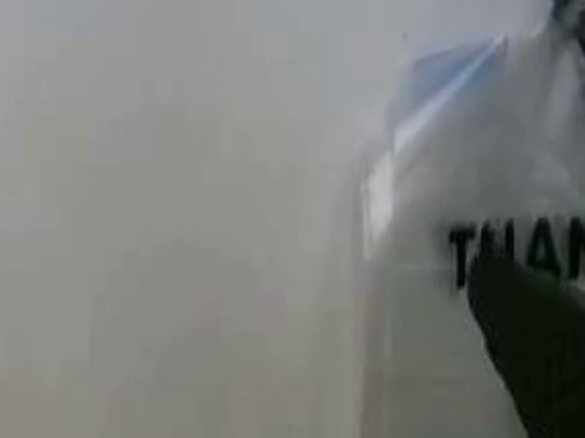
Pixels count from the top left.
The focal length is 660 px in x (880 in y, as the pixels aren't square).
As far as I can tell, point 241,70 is 46.2 cm from the camera.
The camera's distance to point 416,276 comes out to 45.7 cm.
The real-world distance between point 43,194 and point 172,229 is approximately 9.5 cm.
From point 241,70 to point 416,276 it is 15.6 cm.
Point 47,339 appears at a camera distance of 46.2 cm.
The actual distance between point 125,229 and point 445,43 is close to 23.8 cm.
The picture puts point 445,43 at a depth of 47.9 cm.
